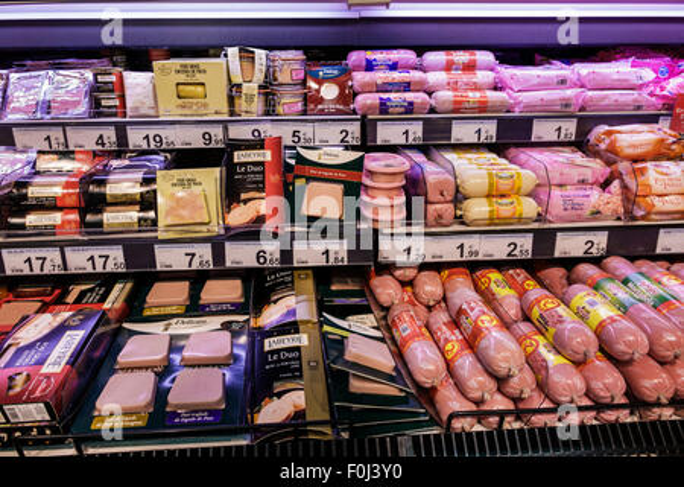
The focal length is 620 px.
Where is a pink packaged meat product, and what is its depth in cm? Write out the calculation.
Position in the image: (560, 165)
Edges: (503, 154), (608, 174)
Size in pixels = √((608 − 503)² + (174 − 154)²) = 107 px
True size ≈ 17.0 cm
Depth = focal length × true size ÷ size in pixels = 620 × 17.0 ÷ 107 = 98.5 cm
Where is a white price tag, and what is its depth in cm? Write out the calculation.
Position in the image: (95, 259)
Edges: (66, 256), (125, 259)
Size in pixels = √((125 − 66)² + (259 − 256)²) = 59 px
True size ≈ 8.1 cm
Depth = focal length × true size ÷ size in pixels = 620 × 8.1 ÷ 59 = 85.1 cm
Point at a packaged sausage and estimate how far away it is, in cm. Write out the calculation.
Position in the image: (549, 366)
Edges: (516, 323), (576, 401)
Size in pixels = √((576 − 516)² + (401 − 323)²) = 98 px
True size ≈ 13.4 cm
Depth = focal length × true size ÷ size in pixels = 620 × 13.4 ÷ 98 = 84.8 cm
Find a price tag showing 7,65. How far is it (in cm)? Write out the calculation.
Position in the image: (183, 256)
Edges: (155, 256), (212, 256)
Size in pixels = 212 − 155 = 57 px
True size ≈ 7.8 cm
Depth = focal length × true size ÷ size in pixels = 620 × 7.8 ÷ 57 = 84.8 cm
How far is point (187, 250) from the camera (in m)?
0.856
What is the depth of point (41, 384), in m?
0.759
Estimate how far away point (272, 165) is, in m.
0.902
